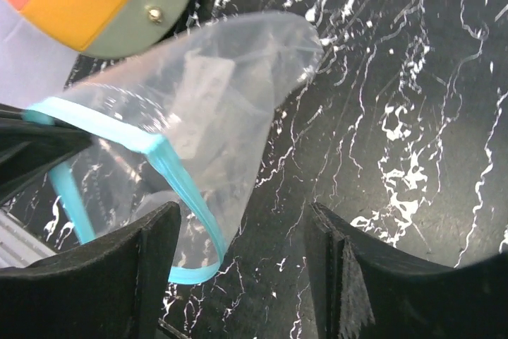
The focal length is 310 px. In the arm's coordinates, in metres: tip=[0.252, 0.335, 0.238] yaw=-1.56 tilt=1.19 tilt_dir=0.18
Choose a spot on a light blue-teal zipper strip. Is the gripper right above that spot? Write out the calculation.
Light blue-teal zipper strip: at (143, 143)
Going straight down, the gripper lands at: (322, 235)
Gap right in the picture ~ -0.044 m
Gap up in the picture ~ 0.033 m
Picture right, in the arm's axes = (cos(yaw), sin(yaw)) = (cos(-1.56), sin(-1.56)) = (0.011, -1.000)
Picture up, in the arm's axes = (-sin(yaw), cos(yaw)) = (1.000, 0.011)
Move = gap right * picture right + gap up * picture up = -0.044 * (0.011, -1.000) + 0.033 * (1.000, 0.011) = (0.033, 0.044) m
Goal = tip + move = (0.252, 0.335) + (0.033, 0.044) = (0.285, 0.379) m
Distance to move = sqrt(0.033**2 + 0.044**2) = 0.055 m
Lined up (within 0.02 m)? 0.055 >= 0.02, so no
